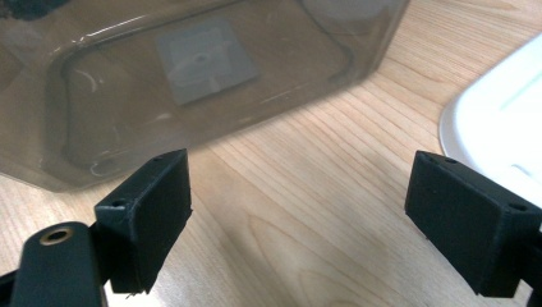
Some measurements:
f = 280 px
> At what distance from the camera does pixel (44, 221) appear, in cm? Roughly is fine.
about 13 cm
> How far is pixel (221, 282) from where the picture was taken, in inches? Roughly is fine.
about 4 in
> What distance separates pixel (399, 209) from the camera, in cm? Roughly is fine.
about 12 cm
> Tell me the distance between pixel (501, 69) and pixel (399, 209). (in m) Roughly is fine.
about 0.09 m
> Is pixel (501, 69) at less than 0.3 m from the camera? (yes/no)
yes
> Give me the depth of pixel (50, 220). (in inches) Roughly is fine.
about 5 in
